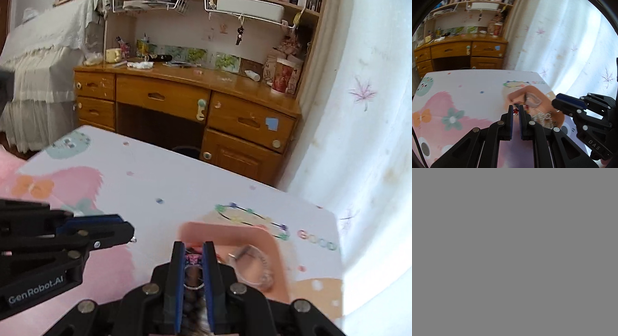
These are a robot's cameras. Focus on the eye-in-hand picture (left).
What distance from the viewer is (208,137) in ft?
2.90

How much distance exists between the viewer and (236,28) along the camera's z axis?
1.05 meters

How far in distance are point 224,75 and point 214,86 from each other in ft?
0.89

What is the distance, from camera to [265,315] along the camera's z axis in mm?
59

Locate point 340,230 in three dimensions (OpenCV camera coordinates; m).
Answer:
(0.271, 0.114, 0.344)

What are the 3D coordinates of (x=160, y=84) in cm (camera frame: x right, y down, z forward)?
(-19.0, -36.0, 83.6)

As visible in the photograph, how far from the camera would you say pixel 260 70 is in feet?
3.69

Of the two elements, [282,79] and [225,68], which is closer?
[282,79]

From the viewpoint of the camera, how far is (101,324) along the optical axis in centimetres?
5.5

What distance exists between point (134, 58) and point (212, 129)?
808 millimetres

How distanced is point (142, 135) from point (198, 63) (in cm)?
58.7

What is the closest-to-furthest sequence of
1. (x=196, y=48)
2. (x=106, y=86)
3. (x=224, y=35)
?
(x=106, y=86)
(x=224, y=35)
(x=196, y=48)

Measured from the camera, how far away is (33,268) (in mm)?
67

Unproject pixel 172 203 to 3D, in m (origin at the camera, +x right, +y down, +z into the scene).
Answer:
(-0.053, 0.056, 0.332)

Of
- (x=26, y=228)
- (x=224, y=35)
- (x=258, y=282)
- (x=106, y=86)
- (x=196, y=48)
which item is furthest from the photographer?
(x=196, y=48)

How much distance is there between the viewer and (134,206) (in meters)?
0.31

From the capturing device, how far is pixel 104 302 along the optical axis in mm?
182

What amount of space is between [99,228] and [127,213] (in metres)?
0.18

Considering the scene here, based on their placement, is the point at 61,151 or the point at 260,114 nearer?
the point at 61,151

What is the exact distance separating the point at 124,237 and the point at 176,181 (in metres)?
0.23

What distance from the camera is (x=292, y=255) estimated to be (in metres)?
0.28

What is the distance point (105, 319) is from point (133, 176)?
1.076ft
